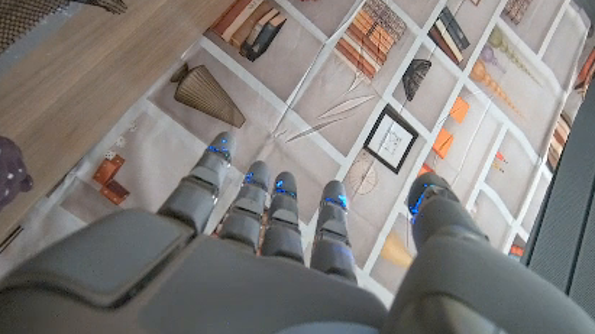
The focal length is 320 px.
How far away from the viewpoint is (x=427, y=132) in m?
0.717

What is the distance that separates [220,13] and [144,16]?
0.790 ft

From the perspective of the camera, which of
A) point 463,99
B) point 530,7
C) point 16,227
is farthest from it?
point 530,7

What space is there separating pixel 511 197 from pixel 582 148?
1.283 m

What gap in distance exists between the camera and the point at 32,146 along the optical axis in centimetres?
35.7

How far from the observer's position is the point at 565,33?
921 millimetres

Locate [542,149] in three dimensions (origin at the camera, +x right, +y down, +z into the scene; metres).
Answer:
(0.643, -0.041, 0.830)

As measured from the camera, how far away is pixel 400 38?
2.404ft

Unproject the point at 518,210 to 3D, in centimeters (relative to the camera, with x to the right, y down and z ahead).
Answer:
(54.9, 10.1, 77.8)

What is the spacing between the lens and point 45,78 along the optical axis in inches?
11.99

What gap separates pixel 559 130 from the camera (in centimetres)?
86.1

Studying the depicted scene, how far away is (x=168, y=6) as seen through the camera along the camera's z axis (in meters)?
0.418

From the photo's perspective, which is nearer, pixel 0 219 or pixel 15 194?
pixel 15 194

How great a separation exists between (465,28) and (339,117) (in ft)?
1.399

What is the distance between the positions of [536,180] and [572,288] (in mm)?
785

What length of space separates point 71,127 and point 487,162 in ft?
2.678

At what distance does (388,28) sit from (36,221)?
72.4 cm

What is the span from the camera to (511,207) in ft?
2.532

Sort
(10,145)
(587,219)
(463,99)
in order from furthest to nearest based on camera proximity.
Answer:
(587,219) > (463,99) > (10,145)

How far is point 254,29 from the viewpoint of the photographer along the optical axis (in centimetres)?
61.9

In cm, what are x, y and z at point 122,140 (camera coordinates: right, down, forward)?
(-27.3, -3.6, 51.3)

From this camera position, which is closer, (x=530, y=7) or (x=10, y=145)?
(x=10, y=145)
